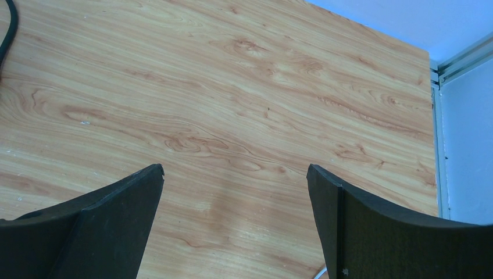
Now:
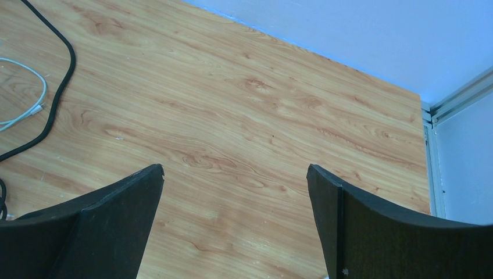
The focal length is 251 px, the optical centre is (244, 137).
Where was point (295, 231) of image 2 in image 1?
[296, 216]
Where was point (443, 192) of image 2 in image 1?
[445, 158]
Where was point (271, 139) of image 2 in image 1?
[267, 112]
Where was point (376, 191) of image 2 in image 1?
[381, 165]
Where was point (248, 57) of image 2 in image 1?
[235, 11]
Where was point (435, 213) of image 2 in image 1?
[439, 184]
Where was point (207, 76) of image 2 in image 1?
[187, 38]
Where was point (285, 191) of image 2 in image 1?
[284, 172]
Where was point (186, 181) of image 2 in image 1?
[171, 169]
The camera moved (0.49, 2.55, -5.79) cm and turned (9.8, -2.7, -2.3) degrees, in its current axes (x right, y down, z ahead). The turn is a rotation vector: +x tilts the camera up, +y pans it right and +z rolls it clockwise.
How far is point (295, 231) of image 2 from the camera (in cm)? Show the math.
Same point in image 1: (296, 216)
Lens distortion: small
With the camera's turn undone = (296, 216) rotated by (-9.8, 2.7, 2.3) degrees = (308, 270)
Disparity in y = 270 − 231 = 39 px
Pixels from centre = 270 − 137 = 133 px
Depth = (focal length × move down − pixels from centre × move ahead) / disparity = (251 × 2.55 − 133 × (-5.79)) / 39 = (640.05 − (-770.07)) / 39 = 1410.12 / 39 = 36.2 cm
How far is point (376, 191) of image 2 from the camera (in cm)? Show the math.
Same point in image 1: (381, 165)
Lens distortion: small
With the camera's turn undone = (381, 165) rotated by (-9.8, 2.7, 2.3) degrees = (400, 217)
Disparity in y = 217 − 191 = 26 px
Pixels from centre = 217 − 137 = 80 px
Depth = (focal length × move down − pixels from centre × move ahead) / disparity = (251 × 2.55 − 80 × (-5.79)) / 26 = (640.05 − (-463.2)) / 26 = 1103.25 / 26 = 42.4 cm
